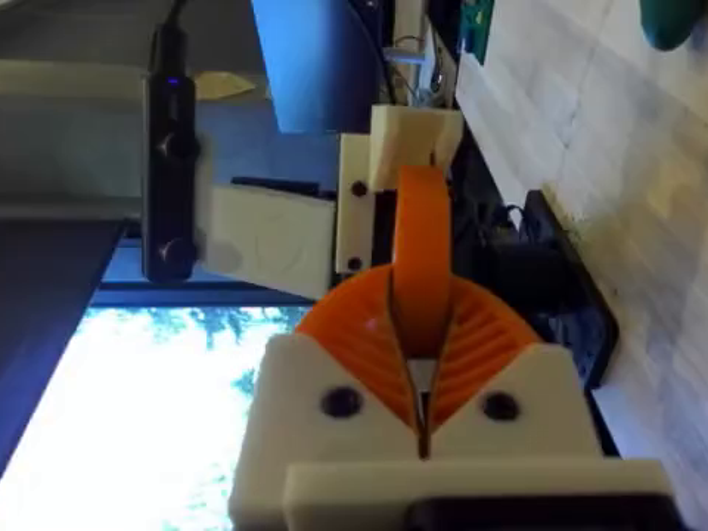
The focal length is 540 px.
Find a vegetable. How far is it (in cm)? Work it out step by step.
Position in the image: (668, 22)
Opposite edges: (642, 25), (699, 25)
Size in the image = 699 - 642 = 57 px
Physical size ≈ 2.9 cm
Distance from the camera = focal length · physical size / size in the image = 540 · 2.9 / 57 = 27.5 cm
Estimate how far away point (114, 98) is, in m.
2.98
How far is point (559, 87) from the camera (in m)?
0.48
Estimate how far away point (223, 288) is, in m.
3.37
